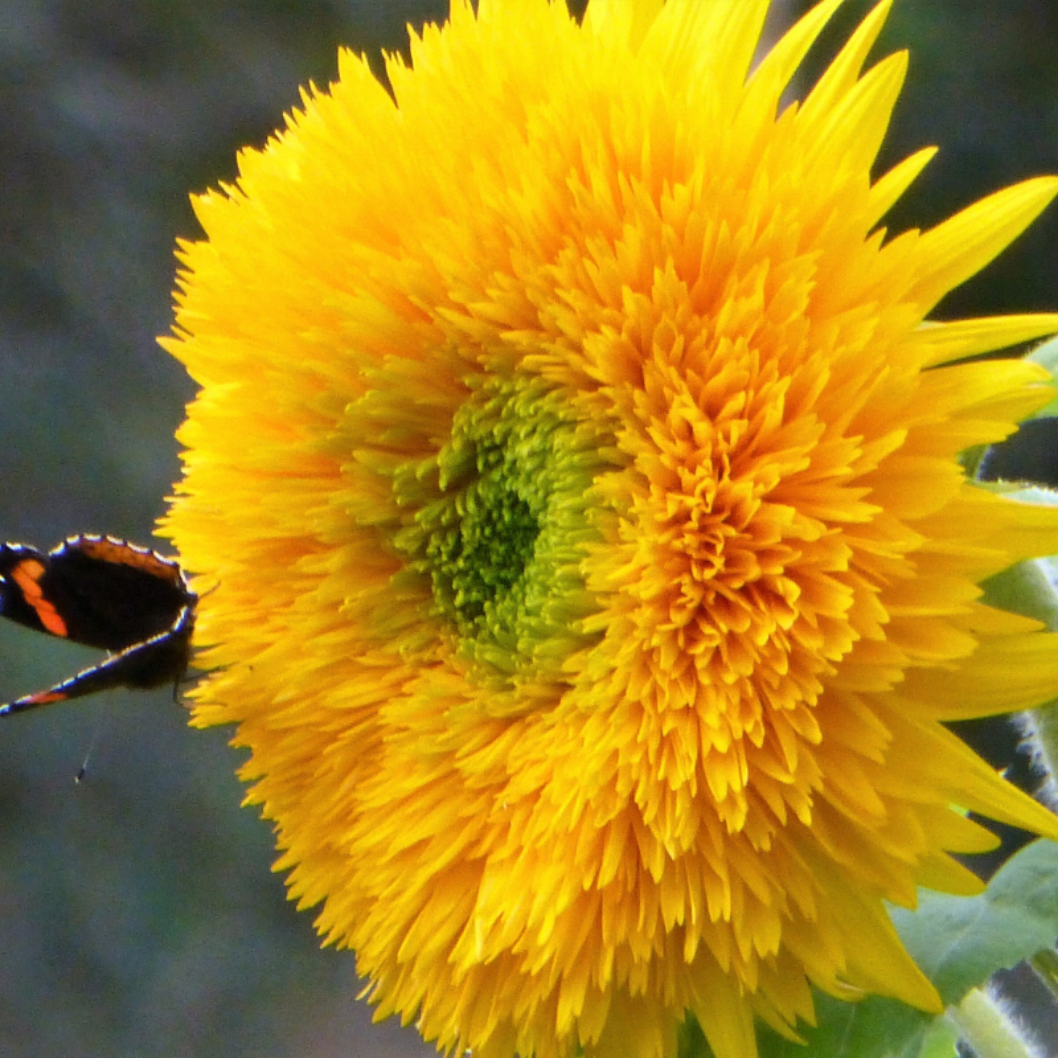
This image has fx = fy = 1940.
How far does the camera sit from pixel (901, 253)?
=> 20.7 cm
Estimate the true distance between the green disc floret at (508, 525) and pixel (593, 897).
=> 5.3 cm
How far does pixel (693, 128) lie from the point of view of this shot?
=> 21.1 cm
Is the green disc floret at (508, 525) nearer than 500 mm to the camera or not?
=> Yes
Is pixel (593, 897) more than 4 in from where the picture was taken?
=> Yes
